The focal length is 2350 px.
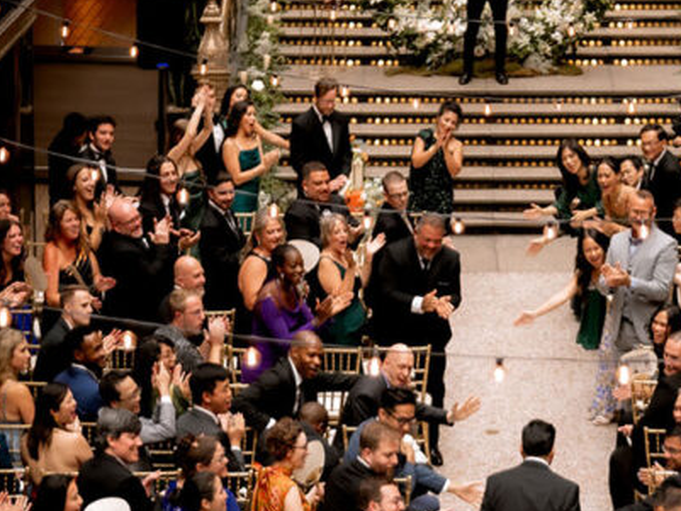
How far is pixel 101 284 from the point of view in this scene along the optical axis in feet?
49.7

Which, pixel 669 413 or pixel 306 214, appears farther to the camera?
pixel 306 214

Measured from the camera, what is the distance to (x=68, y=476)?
11.4m

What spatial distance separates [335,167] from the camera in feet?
56.7

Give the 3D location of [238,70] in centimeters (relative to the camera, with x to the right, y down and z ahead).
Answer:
(-93, -170, 2193)

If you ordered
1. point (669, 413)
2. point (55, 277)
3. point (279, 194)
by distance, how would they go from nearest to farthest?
point (669, 413) < point (55, 277) < point (279, 194)

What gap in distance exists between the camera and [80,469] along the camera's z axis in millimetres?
11977

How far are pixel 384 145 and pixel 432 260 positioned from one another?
6342 mm

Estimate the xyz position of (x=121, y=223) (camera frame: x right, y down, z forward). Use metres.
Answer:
(-1.38, -0.20, 15.05)

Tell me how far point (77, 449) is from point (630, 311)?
13.1ft

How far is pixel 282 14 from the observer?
23092 millimetres

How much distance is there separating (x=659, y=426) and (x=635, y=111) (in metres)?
8.92

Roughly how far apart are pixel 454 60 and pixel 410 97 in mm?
839

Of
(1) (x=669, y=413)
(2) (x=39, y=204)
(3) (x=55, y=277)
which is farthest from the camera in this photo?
(2) (x=39, y=204)

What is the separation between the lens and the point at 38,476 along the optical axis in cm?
1241

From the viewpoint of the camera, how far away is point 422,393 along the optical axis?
48.3 ft

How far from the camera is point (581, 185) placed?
17048mm

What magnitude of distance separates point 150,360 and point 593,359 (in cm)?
456

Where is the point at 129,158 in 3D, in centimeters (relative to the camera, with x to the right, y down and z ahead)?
(-251, -115, 2858)

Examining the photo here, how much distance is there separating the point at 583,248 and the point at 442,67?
698 centimetres

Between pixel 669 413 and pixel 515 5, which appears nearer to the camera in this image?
pixel 669 413

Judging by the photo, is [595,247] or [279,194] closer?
[595,247]

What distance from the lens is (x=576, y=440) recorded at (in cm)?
1549
